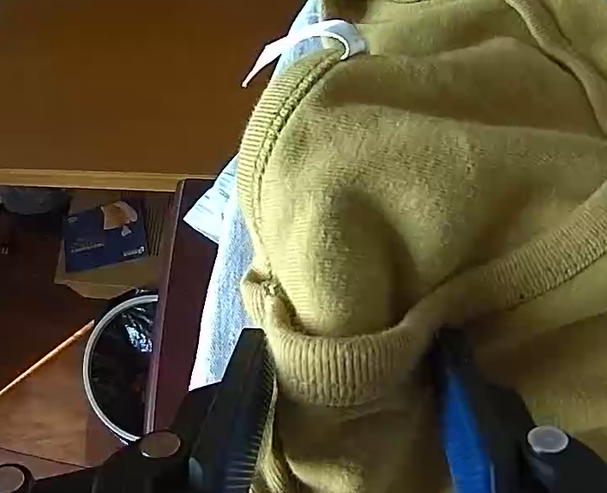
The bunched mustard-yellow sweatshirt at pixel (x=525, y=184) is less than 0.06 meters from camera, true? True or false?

false

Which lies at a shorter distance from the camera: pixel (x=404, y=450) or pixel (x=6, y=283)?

It looks like pixel (x=404, y=450) is nearer.

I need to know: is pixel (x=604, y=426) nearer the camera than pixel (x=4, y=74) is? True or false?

true

